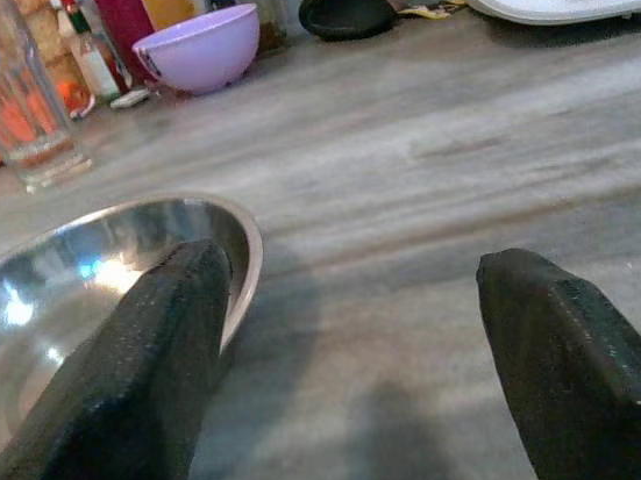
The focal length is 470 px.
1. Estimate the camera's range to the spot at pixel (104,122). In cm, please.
about 52.3 centimetres
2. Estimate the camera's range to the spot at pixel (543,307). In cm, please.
about 7.3 centimetres
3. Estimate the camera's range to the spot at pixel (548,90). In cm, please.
about 25.8 centimetres
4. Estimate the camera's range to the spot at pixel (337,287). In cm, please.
about 17.4 centimetres
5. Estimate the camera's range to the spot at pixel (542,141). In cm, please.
about 21.6 centimetres
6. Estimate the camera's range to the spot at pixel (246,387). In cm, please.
about 14.7 centimetres
